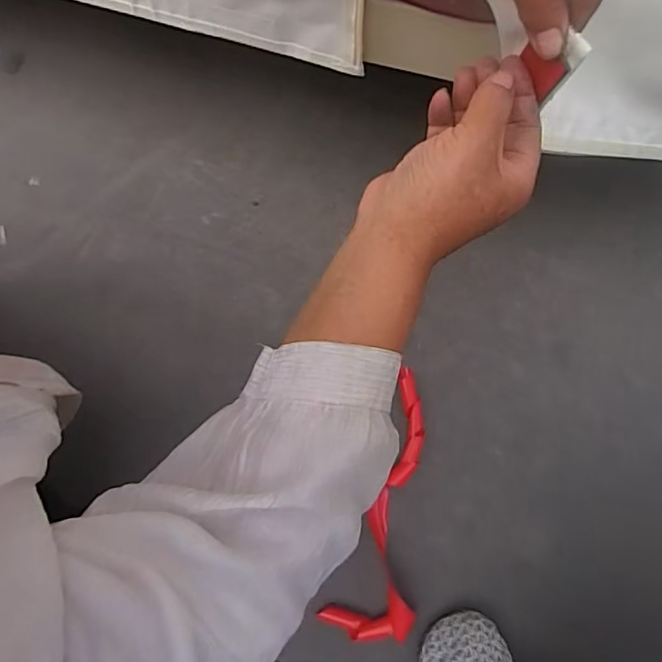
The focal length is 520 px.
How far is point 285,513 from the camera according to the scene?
24.5 cm

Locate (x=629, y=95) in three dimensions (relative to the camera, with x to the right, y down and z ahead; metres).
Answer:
(0.228, -0.179, 0.394)

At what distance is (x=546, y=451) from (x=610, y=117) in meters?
0.34

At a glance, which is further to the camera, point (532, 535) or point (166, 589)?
point (532, 535)

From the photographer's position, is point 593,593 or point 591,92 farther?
point 593,593

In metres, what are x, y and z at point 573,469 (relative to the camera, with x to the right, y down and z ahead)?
(0.262, 0.150, 0.552)

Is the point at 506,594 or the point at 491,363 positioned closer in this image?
the point at 506,594

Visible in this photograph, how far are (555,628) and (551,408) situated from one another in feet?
0.72

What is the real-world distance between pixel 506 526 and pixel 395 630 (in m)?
0.15

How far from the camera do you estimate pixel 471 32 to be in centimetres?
40.5

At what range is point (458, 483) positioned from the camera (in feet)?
1.84

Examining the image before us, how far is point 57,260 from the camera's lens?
2.217 ft

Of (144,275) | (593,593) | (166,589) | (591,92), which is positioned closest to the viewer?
(166,589)

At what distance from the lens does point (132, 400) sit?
633mm

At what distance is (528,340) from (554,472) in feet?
0.49

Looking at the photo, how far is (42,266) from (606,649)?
753 millimetres

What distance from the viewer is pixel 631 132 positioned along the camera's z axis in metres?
0.42

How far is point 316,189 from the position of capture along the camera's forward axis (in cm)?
68.2

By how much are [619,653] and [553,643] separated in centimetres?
5.6

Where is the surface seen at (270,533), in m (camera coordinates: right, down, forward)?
(-0.028, 0.094, 0.240)

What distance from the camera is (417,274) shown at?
269 mm

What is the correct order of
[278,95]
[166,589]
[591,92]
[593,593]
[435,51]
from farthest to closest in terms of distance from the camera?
[278,95] → [593,593] → [435,51] → [591,92] → [166,589]

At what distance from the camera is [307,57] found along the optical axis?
476mm
